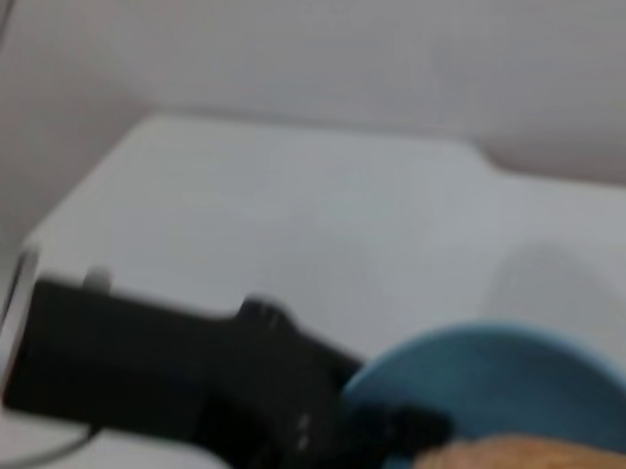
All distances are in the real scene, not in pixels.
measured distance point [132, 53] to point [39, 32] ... 10.6 cm
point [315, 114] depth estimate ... 61.2 cm
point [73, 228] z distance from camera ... 71.9 cm
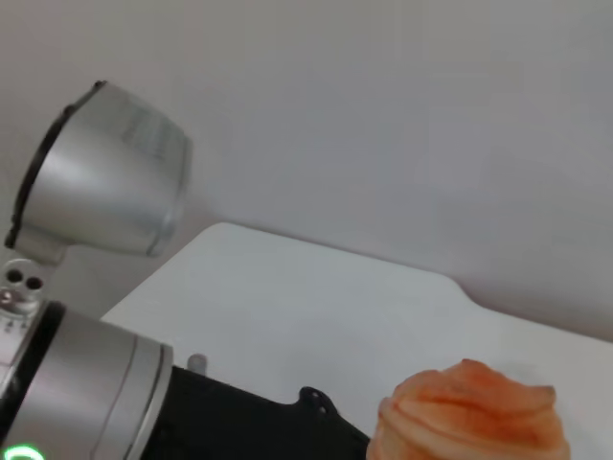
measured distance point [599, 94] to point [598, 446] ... 20.0 cm
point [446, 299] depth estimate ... 48.6 cm
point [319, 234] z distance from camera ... 60.5 cm
